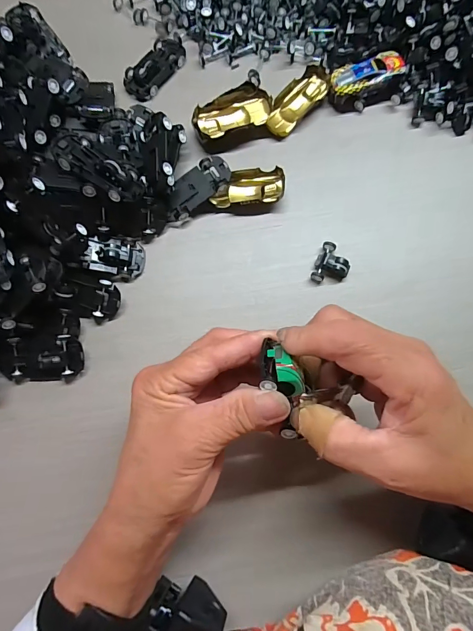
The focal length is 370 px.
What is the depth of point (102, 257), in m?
0.28
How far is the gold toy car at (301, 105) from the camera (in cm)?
32.2
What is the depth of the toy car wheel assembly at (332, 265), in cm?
29.3
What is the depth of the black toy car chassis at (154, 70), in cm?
33.2
